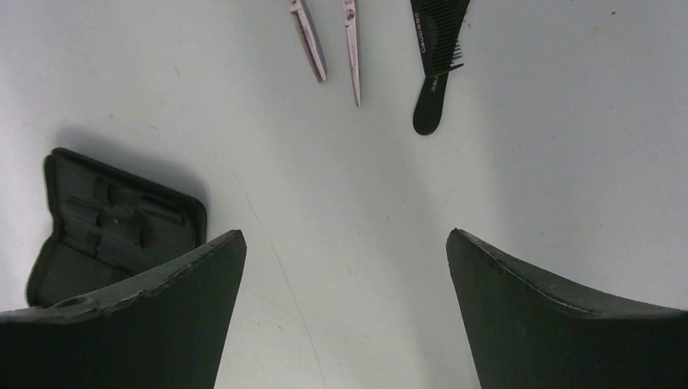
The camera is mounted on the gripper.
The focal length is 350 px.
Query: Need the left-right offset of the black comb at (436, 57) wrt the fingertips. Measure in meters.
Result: 0.068 meters right.
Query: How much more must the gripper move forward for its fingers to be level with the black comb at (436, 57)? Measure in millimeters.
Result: 166 millimeters.
